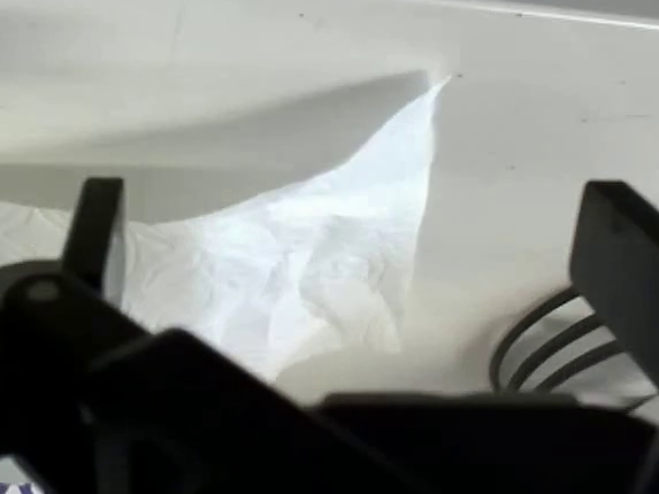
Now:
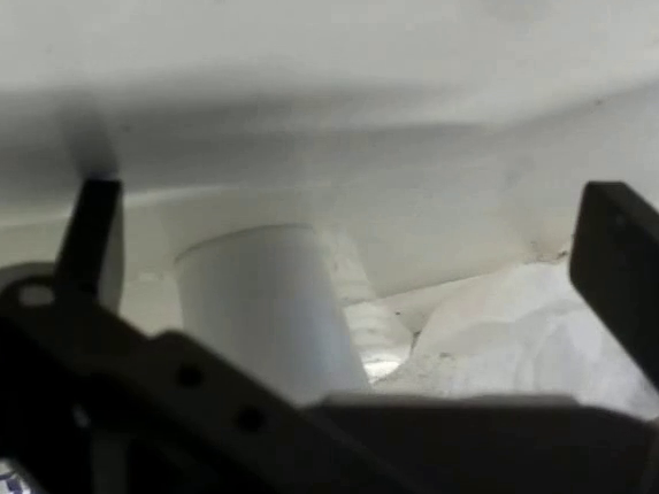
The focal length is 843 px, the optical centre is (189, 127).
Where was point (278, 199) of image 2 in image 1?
hidden
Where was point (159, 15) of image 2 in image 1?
[7, 29]
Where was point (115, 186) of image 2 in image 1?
on the gripper
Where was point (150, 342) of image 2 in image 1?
on the gripper
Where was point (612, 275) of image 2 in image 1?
on the gripper
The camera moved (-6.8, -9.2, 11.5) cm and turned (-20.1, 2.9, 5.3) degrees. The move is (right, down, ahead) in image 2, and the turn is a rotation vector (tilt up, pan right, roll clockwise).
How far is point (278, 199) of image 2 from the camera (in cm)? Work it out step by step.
Match in image 1: hidden, so can't triangulate
Depth: about 18.4 cm
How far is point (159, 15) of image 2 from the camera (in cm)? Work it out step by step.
Match in image 1: (7, 29)
Lens distortion: small
Corrected for the turn = (7, 29) rotated by (20.1, -2.9, -5.3) degrees = (-85, -278)
Parallax in y = -278 - 15 = -293 px
Pixels from centre = -278 - 127 = -405 px
Depth = (focal length * move down - pixels from centre * move ahead) / parallax = (843 * (-9.2) - (-405) * 11.5) / (-293) = (-7755.6 - (-4657.5)) / (-293) = -3098.1 / (-293) = 10.6 cm
